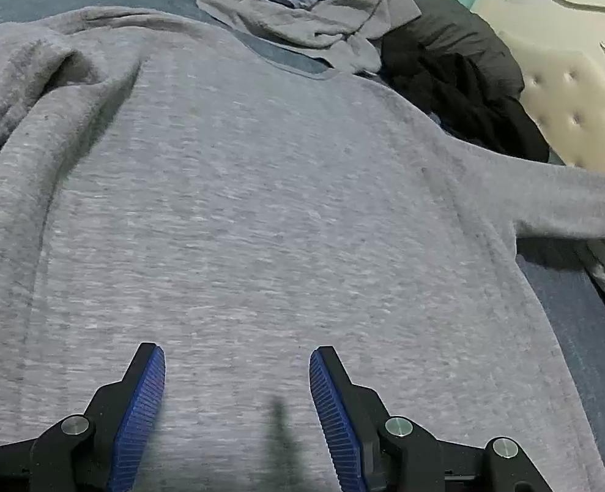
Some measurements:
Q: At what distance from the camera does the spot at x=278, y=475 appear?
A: 13.7 cm
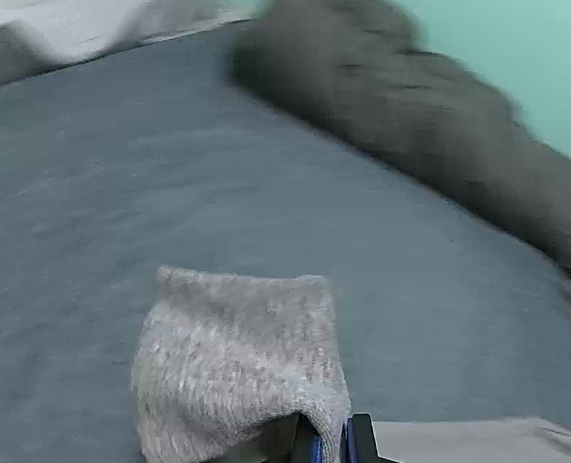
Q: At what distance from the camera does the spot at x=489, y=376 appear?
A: 42.3 cm
